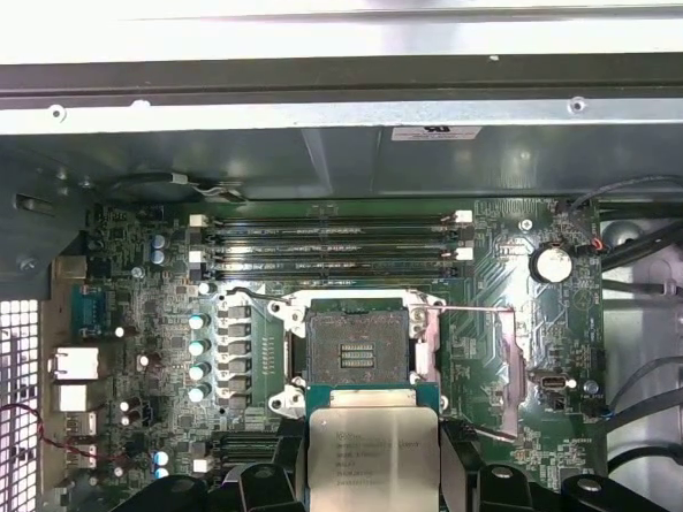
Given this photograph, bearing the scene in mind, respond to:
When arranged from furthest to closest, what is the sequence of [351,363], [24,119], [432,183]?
[351,363]
[432,183]
[24,119]

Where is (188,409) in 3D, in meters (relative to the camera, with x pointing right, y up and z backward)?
(-0.090, -0.090, -0.266)

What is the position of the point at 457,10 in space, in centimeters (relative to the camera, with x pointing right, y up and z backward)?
(7.5, 15.8, -29.2)

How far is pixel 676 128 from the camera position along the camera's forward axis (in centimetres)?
12.6

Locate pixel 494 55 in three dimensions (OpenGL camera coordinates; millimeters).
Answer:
(40, 53, -120)

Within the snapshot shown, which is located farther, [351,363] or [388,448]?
[351,363]

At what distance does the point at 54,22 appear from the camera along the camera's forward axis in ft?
0.986

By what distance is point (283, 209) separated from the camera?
27.1 centimetres

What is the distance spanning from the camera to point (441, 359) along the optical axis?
263mm

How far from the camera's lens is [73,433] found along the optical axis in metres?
0.252

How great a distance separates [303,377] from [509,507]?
0.180m

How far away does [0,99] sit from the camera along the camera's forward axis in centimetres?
12.3

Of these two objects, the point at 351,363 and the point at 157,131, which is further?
the point at 351,363

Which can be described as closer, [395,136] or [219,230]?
[395,136]

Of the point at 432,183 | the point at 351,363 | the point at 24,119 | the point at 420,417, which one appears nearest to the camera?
the point at 24,119

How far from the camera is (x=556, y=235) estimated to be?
0.265m

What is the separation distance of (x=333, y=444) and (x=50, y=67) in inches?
5.36

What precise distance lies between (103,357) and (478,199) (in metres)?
0.229

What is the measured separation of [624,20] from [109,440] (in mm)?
406

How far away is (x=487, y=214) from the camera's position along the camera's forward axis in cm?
26.7

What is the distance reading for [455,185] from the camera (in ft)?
0.801

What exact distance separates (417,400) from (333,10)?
0.256 m

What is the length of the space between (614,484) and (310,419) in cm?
8.3
